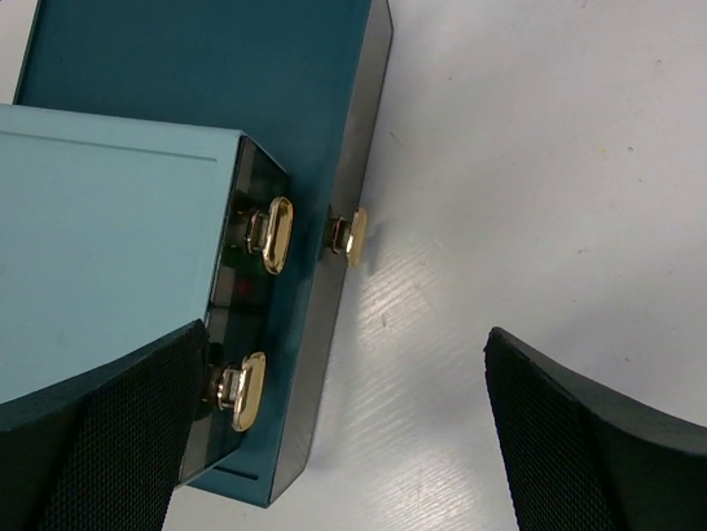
- checking depth order, the point at x=422, y=206 or the point at x=197, y=222 nearer the camera?
- The point at x=197, y=222
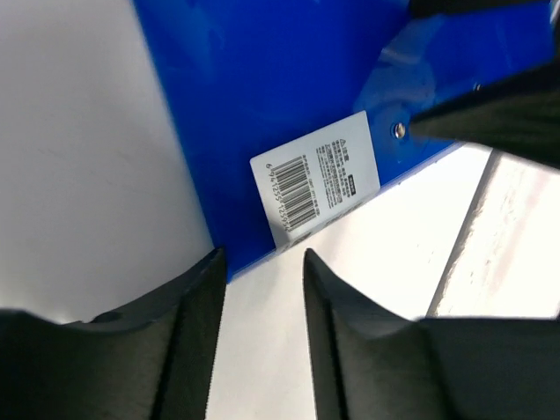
- checking depth order, the point at x=25, y=67 or the point at x=359, y=70 nearer the camera?
- The point at x=25, y=67
